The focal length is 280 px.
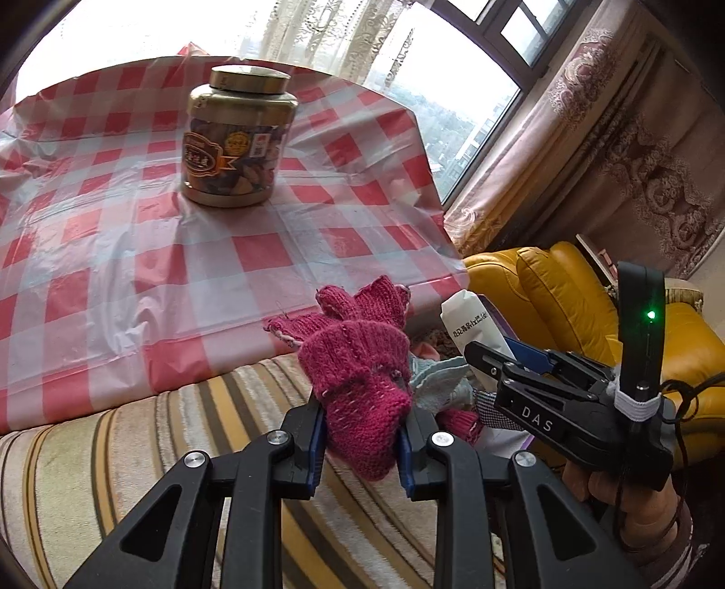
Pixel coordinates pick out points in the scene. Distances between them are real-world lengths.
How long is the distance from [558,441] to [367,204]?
0.422 m

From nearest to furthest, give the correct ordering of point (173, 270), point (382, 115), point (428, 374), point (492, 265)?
point (173, 270)
point (428, 374)
point (382, 115)
point (492, 265)

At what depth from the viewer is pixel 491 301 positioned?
2.324 feet

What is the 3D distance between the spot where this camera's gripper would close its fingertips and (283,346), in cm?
11.8

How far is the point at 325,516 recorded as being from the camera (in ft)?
0.343

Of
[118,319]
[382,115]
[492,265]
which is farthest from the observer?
[492,265]

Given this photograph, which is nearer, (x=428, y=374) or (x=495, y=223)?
(x=428, y=374)

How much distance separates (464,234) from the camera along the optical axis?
1222 millimetres

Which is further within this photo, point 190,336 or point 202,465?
point 190,336

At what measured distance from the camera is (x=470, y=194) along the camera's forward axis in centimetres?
114.6

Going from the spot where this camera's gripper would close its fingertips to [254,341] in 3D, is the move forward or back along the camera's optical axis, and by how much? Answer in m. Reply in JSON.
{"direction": "forward", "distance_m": 0.092}

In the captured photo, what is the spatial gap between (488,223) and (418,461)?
1.347 m

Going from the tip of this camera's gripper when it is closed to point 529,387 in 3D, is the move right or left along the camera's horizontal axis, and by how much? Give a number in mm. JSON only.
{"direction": "right", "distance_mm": 100}

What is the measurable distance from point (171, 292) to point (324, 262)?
16.9 cm

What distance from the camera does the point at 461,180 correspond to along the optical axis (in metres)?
1.451

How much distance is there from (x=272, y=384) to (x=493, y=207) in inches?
49.19

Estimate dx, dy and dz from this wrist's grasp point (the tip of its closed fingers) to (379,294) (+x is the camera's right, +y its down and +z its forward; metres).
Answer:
(0.011, -0.044, 0.005)

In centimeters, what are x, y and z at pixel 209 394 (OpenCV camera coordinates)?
(-9.2, 5.1, 15.1)

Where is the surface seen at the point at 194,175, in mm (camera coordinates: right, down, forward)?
(-191, -162, 258)

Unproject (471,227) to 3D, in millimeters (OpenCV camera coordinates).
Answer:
(531, -398, 1182)

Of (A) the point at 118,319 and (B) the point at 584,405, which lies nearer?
(B) the point at 584,405

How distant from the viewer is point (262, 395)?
0.514ft

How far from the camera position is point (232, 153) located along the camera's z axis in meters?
0.245

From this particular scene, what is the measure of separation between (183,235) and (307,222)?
159 millimetres

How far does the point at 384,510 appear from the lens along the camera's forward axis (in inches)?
4.56

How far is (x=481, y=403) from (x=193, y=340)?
1.222 feet

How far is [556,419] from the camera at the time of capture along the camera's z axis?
10.9 cm
